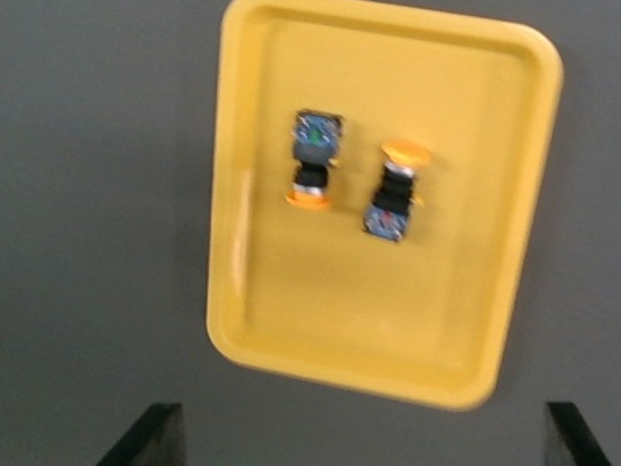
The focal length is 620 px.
Is it the case that the point at (249, 257) is closer to the camera than the point at (368, 84)? Write 1 for yes and 0 for no.
Answer:
0
Work out whether the point at (569, 171) or the point at (53, 32) is the more distant one. Tell me briefly.
Answer:
The point at (53, 32) is deeper.
Let me know the depth of the point at (601, 332). In m, please. Round it. Tell me briefly.
Answer:
0.51 meters, roughly.
At what distance from the camera does the point at (485, 349) appear in m? Round it. Tell me briefly.
Answer:
Estimated at 0.52 meters.
The point at (316, 176) is how far from the camera in m? Round it. Tell me briefly.
Answer:
About 0.51 meters from the camera.
